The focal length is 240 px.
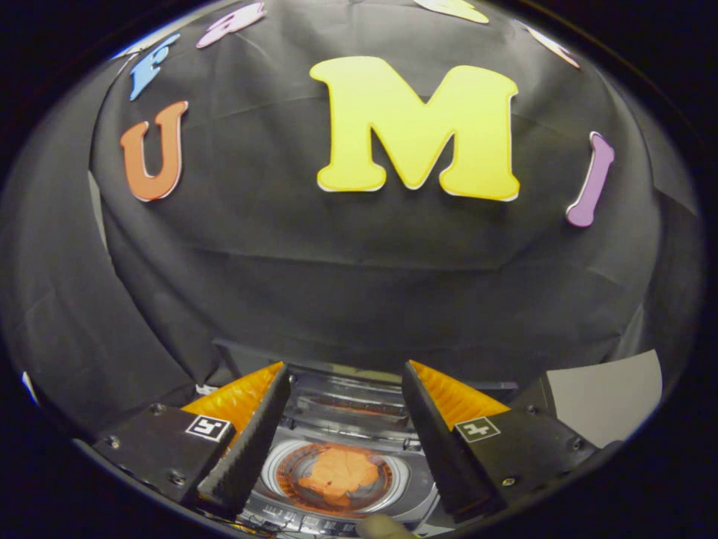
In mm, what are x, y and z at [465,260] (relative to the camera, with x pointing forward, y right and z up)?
(460, 218, 22)

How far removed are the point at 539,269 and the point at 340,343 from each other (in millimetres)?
571

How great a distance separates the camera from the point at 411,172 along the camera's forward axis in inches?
14.51

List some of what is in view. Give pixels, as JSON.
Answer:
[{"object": "raised lid", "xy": [348, 400]}, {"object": "washing machine", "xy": [333, 491]}]

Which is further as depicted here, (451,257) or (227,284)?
(227,284)

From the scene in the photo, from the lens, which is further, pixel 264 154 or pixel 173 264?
pixel 173 264

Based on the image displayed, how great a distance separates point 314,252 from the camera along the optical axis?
0.491 m

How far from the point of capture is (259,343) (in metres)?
0.708

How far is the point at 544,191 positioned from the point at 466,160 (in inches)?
7.58

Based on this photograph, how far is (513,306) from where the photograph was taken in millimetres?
516

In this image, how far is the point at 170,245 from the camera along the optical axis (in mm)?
522

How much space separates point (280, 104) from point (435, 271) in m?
0.487

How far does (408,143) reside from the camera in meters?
0.340

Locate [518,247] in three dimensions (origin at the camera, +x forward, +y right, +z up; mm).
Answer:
(428, 340, 54)

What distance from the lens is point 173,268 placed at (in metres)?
0.567

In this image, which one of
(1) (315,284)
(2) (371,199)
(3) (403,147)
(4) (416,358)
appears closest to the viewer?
(3) (403,147)

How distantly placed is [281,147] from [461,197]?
1.119 ft

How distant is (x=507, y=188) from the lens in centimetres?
35.2
